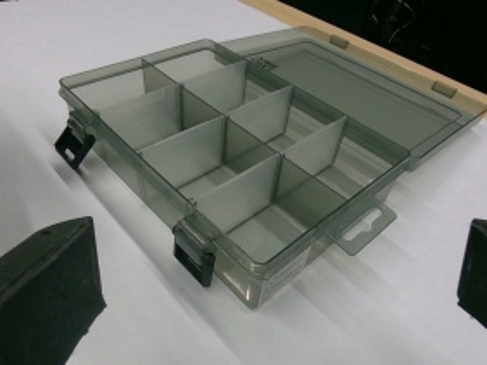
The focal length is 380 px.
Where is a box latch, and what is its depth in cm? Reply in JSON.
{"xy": [192, 246], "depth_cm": 18.0}
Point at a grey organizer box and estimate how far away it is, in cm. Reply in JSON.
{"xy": [306, 113], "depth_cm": 27.1}
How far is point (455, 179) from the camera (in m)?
0.276
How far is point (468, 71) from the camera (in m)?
1.695
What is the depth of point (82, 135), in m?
0.234
